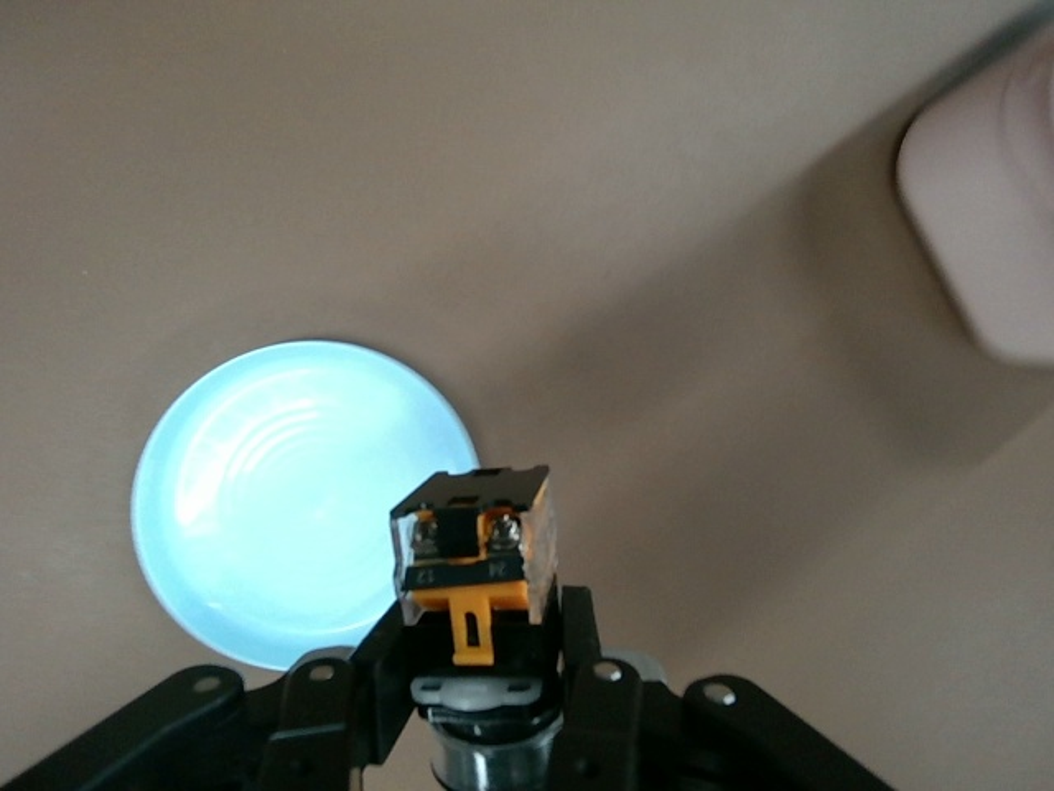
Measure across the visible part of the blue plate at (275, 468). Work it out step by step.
Real size ≈ 18.4 cm
Edges: (198, 636), (374, 352)
Apparent size = √((374 - 198)² + (636 - 352)²) = 334 px
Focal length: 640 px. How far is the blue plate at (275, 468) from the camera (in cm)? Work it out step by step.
Distance from the camera = focal length × real size / apparent size = 640 × 18.4 / 334 = 35.3 cm
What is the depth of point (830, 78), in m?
0.43
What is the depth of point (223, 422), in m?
0.35
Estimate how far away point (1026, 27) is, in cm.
45.8
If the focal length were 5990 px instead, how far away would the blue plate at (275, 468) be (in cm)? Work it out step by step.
Distance from the camera = focal length × real size / apparent size = 5990 × 18.4 / 334 = 330.0 cm
